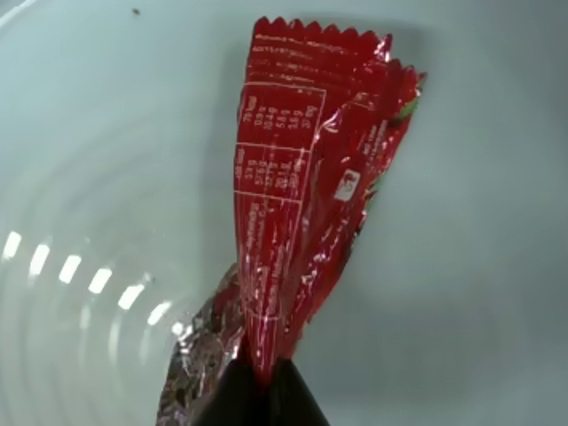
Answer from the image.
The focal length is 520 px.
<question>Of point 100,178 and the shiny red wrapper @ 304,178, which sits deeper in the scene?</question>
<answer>point 100,178</answer>
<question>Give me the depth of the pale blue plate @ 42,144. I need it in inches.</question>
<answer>4.2in</answer>
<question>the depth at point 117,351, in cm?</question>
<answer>11.4cm</answer>
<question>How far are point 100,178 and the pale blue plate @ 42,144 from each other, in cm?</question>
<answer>1.4cm</answer>
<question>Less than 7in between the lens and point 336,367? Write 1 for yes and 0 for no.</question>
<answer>1</answer>
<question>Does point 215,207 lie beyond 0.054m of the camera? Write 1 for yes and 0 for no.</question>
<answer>1</answer>
